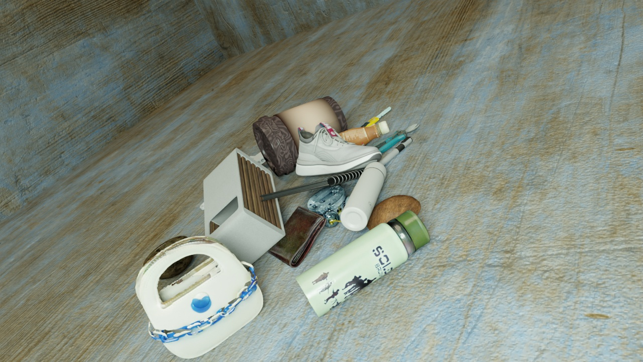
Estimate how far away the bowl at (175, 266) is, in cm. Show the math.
Opposite edges: (144, 265), (181, 235)
Actual size parallel to the image plane ≈ 11.4 cm
Apparent size = sqrt((181 - 144)^2 + (265 - 235)^2) = 48 px
Focal length ≈ 460 px
Distance = focal length * actual size / apparent size = 460 * 11.4 / 48 = 109.2 cm
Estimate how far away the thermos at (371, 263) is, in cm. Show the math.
Opposite edges: (307, 297), (423, 223)
Actual size parallel to the image plane ≈ 23.2 cm
Apparent size = sqrt((423 - 307)^2 + (297 - 223)^2) = 138 px
Distance = focal length * actual size / apparent size = 460 * 23.2 / 138 = 77.3 cm
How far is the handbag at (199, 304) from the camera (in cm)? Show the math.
Opposite edges: (151, 337), (250, 263)
Actual size parallel to the image plane ≈ 21.1 cm
Apparent size = sqrt((250 - 151)^2 + (337 - 263)^2) = 124 px
Distance = focal length * actual size / apparent size = 460 * 21.1 / 124 = 78.3 cm
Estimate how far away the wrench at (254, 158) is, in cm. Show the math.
Opposite edges: (199, 206), (262, 157)
Actual size parallel to the image plane ≈ 24.0 cm
Apparent size = sqrt((262 - 199)^2 + (206 - 157)^2) = 80 px
Distance = focal length * actual size / apparent size = 460 * 24.0 / 80 = 138.0 cm
